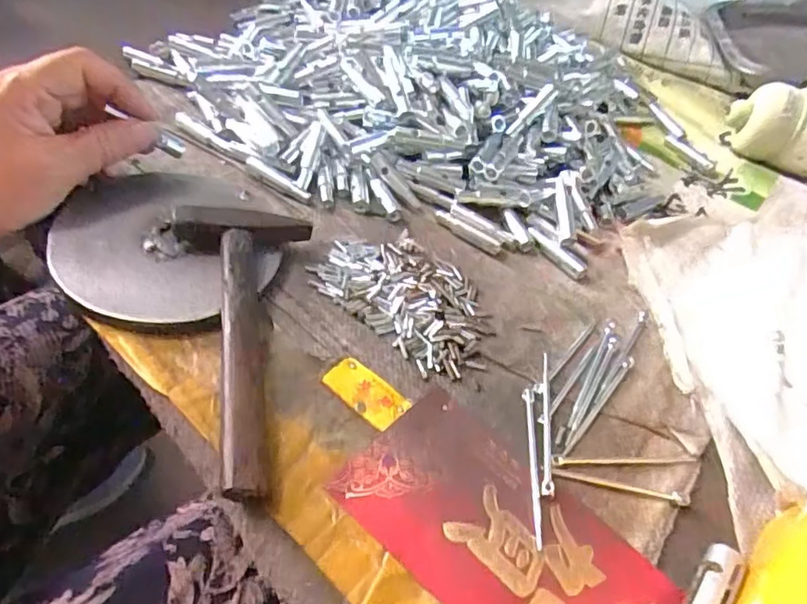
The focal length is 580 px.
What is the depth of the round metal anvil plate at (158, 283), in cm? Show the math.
Opposite edges: (46, 254), (219, 254)
True span ≈ 10.3 cm
Span in the image = 219 - 46 = 173 px
Depth = focal length · true span / span in the image = 580 · 10.3 / 173 = 34.5 cm
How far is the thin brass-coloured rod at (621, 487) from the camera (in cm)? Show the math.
Opposite edges: (554, 469), (690, 503)
True span ≈ 7.2 cm
Span in the image = √((690 - 554)² + (503 - 469)²) = 140 px
Depth = focal length · true span / span in the image = 580 · 7.2 / 140 = 29.8 cm
